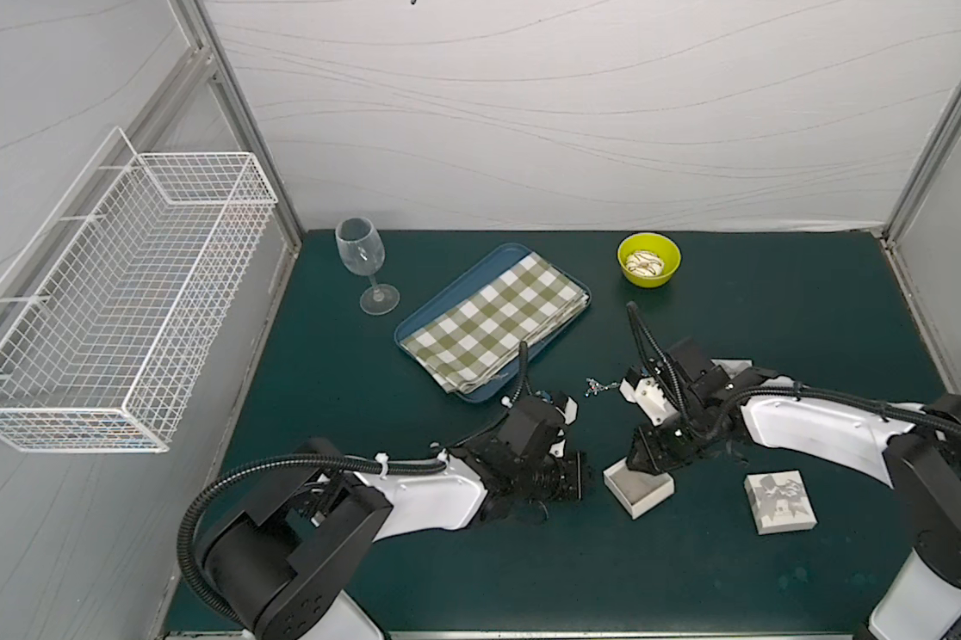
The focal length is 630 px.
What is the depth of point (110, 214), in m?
0.726
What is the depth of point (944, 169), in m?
1.121
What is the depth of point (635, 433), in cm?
81.4
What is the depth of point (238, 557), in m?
0.461
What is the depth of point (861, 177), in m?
1.174
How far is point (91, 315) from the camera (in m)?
0.700
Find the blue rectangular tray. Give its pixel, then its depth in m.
(462, 291), 1.141 m
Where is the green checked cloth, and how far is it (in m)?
(481, 336), 1.077 m
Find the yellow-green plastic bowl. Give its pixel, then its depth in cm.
(667, 249), 116.2 cm
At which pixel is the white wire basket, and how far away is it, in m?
(103, 331), 0.700 m
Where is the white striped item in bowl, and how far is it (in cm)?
(644, 262), 115.3 cm
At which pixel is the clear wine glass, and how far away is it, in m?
(359, 244), 0.997 m
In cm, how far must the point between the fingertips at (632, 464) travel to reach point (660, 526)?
9.0
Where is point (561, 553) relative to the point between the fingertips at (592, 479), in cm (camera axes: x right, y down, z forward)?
-4.4, 8.5, -5.2
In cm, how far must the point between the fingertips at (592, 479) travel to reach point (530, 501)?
14.8
